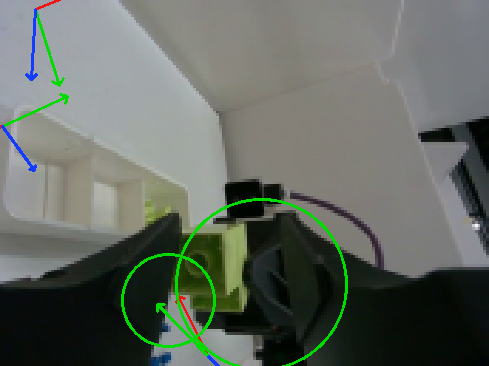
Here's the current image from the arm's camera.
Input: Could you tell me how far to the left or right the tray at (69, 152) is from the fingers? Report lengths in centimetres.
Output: Approximately 17.6cm to the left.
